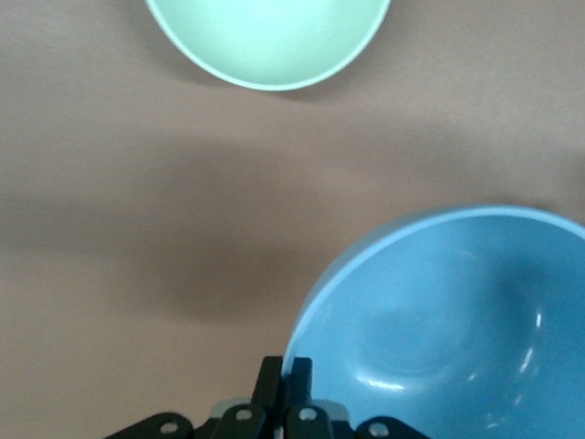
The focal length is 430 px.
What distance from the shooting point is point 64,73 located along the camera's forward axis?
0.282 meters

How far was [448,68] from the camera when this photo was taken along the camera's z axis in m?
0.301

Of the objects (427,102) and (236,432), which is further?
(427,102)

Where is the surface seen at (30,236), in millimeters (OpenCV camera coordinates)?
(-184, 12, 308)

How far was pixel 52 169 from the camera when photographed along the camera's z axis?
0.297 metres

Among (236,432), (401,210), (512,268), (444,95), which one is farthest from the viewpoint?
(401,210)

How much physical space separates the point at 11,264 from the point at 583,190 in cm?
44.2

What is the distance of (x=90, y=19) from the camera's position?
274 millimetres

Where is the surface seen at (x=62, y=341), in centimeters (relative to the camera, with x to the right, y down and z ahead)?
(-17.7, 9.4, 33.2)

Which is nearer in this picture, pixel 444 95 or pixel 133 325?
pixel 444 95

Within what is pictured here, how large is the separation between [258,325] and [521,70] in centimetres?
27.7

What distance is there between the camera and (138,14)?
0.906 feet

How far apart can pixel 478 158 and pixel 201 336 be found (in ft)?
0.842

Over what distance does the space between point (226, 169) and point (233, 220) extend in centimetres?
3.8

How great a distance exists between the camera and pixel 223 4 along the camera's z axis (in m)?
0.268

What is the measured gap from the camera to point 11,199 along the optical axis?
11.81 inches

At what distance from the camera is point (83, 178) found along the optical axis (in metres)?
0.301

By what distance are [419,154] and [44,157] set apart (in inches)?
10.28

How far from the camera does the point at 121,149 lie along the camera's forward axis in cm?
29.7

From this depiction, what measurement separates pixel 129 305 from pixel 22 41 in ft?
0.618

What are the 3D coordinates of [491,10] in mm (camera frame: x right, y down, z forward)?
(137, -144, 293)

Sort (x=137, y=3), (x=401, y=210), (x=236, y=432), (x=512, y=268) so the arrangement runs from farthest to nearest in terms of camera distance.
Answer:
(x=401, y=210)
(x=137, y=3)
(x=512, y=268)
(x=236, y=432)
